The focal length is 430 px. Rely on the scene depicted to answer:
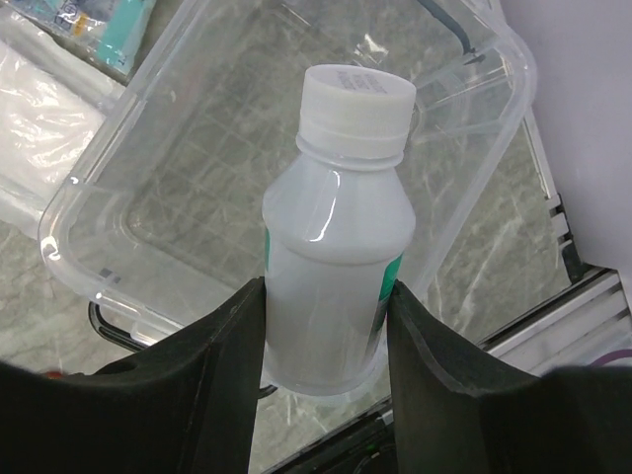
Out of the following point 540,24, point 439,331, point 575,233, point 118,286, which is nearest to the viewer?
point 439,331

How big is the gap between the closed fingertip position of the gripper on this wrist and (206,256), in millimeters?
179

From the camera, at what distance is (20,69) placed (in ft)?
0.84

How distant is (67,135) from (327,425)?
277mm

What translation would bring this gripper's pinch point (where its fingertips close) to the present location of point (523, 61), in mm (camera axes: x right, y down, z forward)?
(108, -112, 72)

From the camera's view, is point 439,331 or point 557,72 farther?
point 557,72

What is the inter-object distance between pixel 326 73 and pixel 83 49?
0.760 ft

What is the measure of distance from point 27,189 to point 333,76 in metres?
0.24

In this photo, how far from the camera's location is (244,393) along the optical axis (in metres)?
0.11

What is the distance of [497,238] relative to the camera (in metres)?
0.37

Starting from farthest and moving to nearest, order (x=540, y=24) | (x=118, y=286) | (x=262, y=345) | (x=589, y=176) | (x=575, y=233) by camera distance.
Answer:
(x=575, y=233) > (x=589, y=176) > (x=540, y=24) > (x=118, y=286) > (x=262, y=345)

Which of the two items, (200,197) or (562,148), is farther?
(562,148)

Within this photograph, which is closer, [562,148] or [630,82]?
[630,82]

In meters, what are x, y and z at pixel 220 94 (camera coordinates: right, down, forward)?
(-0.066, -0.099, 0.301)

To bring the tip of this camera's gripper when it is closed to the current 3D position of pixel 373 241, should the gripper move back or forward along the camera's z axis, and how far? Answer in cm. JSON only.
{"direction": "back", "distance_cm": 3.9}

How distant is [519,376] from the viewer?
0.07 m

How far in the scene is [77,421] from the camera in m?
0.05

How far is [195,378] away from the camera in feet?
0.25

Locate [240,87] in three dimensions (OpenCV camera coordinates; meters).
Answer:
(-0.053, -0.105, 0.304)

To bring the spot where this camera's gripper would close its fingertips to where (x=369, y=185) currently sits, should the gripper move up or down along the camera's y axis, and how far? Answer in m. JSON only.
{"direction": "up", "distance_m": 0.031}

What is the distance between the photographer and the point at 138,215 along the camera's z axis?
0.970 ft

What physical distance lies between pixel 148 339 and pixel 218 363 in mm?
119

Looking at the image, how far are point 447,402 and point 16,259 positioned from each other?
1.000 feet

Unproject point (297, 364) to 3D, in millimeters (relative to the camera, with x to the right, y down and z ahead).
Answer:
(-6, 41, 137)

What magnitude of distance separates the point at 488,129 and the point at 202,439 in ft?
0.70

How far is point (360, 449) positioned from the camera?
13.55 inches

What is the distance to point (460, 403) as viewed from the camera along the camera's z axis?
5.1cm
